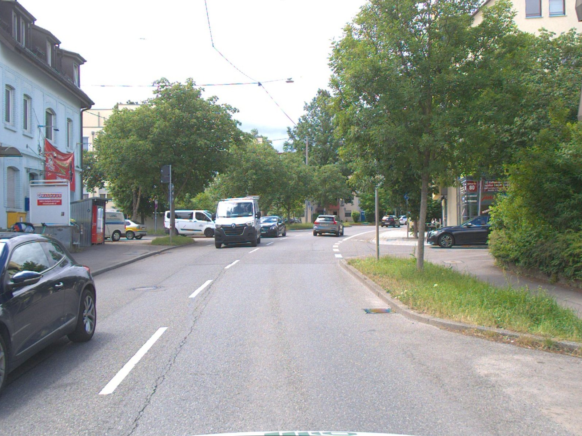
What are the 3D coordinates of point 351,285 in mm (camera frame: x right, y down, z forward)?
(1326, 1397, 12803)

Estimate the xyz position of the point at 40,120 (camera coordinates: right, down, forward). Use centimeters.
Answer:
(-1107, -410, 2572)

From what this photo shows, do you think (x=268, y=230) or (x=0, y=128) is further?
(x=268, y=230)

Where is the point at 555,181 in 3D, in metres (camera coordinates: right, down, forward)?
(5.40, -0.71, 12.11)

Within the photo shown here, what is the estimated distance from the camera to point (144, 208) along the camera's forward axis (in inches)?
2289

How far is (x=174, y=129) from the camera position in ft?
113

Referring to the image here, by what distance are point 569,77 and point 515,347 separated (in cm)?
2255

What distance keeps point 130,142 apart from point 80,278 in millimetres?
24972

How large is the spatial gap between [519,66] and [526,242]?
3.80 meters

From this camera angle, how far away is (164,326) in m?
7.90

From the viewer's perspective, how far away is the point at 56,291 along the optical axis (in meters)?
6.36

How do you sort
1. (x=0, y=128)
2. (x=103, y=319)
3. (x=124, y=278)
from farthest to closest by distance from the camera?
(x=0, y=128) > (x=124, y=278) > (x=103, y=319)

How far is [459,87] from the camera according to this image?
39.3 ft

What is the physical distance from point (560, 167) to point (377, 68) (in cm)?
423

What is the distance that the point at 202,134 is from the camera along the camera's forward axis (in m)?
34.6

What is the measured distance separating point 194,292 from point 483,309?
5.70 m

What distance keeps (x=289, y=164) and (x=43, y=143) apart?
43.9 meters

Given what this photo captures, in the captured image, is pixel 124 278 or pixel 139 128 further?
pixel 139 128

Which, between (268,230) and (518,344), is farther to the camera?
(268,230)

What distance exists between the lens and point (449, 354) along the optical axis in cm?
653

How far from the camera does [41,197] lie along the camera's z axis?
24070 mm

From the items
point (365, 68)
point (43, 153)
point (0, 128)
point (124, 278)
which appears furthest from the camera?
point (43, 153)

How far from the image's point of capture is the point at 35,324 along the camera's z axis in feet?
19.1
